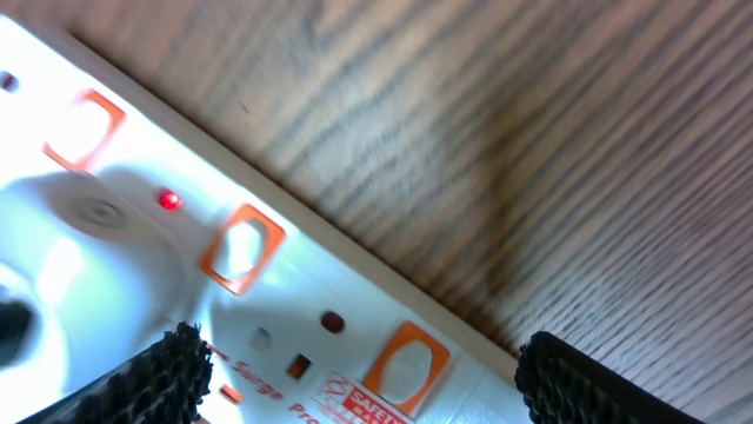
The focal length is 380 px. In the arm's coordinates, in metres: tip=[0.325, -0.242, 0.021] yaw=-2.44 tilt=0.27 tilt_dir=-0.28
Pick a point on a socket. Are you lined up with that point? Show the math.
Socket: pixel (305, 342)
Going straight down, the gripper lands at: (375, 340)
Offset right in the picture ~ -0.018 m
Offset up in the picture ~ -0.002 m
Picture right, in the arm's axes = (cos(yaw), sin(yaw)) = (cos(-2.44), sin(-2.44)) = (-0.764, -0.645)
Picture up, in the arm's axes = (-sin(yaw), cos(yaw)) = (0.645, -0.764)
Move = offset right * picture right + offset up * picture up = -0.018 * (-0.764, -0.645) + (-0.002) * (0.645, -0.764) = (0.012, 0.013) m
New position = tip + move = (0.325, -0.242) + (0.012, 0.013) = (0.337, -0.229) m
Distance to move = sqrt(0.012**2 + 0.013**2) = 0.018 m
Lined up (within 0.02 m)? 0.018 < 0.02, so yes
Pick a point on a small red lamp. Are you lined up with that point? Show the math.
Small red lamp: pixel (171, 201)
Going straight down, the gripper lands at: (375, 340)
Offset right in the picture ~ -0.055 m
Offset up in the picture ~ 0.035 m
Picture right, in the arm's axes = (cos(yaw), sin(yaw)) = (cos(-2.44), sin(-2.44)) = (-0.764, -0.645)
Picture up, in the arm's axes = (-sin(yaw), cos(yaw)) = (0.645, -0.764)
Move = offset right * picture right + offset up * picture up = -0.055 * (-0.764, -0.645) + 0.035 * (0.645, -0.764) = (0.065, 0.009) m
New position = tip + move = (0.325, -0.242) + (0.065, 0.009) = (0.390, -0.233) m
Distance to move = sqrt(0.065**2 + 0.009**2) = 0.066 m
Lined up (within 0.02 m)? 0.066 >= 0.02, so no
